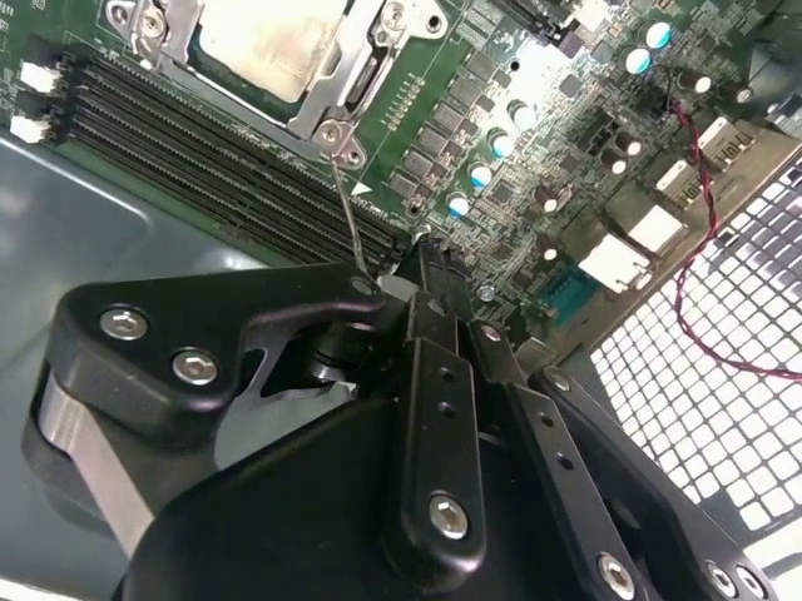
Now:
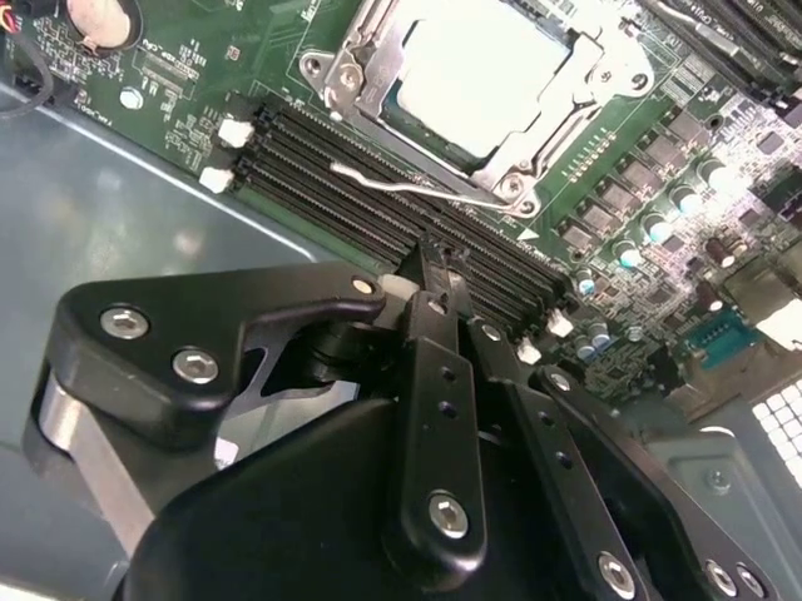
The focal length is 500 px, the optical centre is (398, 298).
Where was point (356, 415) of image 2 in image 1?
on the gripper
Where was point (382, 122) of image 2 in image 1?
[193, 69]
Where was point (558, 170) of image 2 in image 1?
[376, 119]
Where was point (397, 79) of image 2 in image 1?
[197, 23]
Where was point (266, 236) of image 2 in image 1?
[96, 194]
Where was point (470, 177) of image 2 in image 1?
[287, 125]
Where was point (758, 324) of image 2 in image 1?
[582, 266]
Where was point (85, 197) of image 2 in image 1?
out of view
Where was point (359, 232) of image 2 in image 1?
[192, 190]
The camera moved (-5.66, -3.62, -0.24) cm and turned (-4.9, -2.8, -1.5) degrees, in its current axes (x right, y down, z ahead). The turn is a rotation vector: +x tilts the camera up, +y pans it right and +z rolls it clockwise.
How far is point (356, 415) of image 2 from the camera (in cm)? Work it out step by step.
Match in image 1: it moves with the camera, so can't triangulate
Estimated depth ≈ 8.2 cm
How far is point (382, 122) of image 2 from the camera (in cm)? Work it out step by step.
Match in image 1: (193, 69)
Lens distortion: small
Corrected for the turn = (193, 69) rotated by (4.9, 2.8, 1.5) degrees = (219, 15)
Disparity in x = 219 − 382 = -163 px
Pixels from centre = 219 − 398 = -179 px
Depth = (focal length × move right − pixels from centre × move ahead) ÷ disparity = (500 × (-5.66) − (-179) × (-0.24)) ÷ (-163) = (-2830 − 42.96) ÷ (-163) = -2872.96 ÷ (-163) = 17.6 cm
